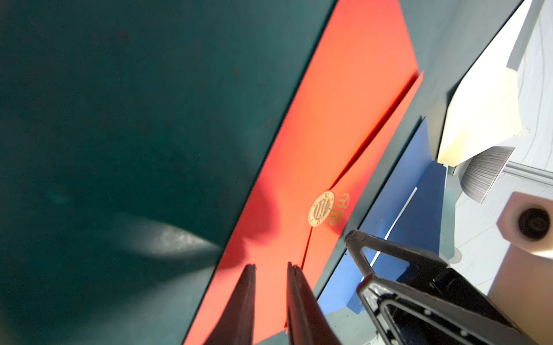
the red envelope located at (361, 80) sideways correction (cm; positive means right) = 5
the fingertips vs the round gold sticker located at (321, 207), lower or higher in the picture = lower
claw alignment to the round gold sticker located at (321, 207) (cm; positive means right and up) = 3, 1
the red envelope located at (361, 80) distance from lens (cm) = 10
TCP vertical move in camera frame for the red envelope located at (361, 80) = up
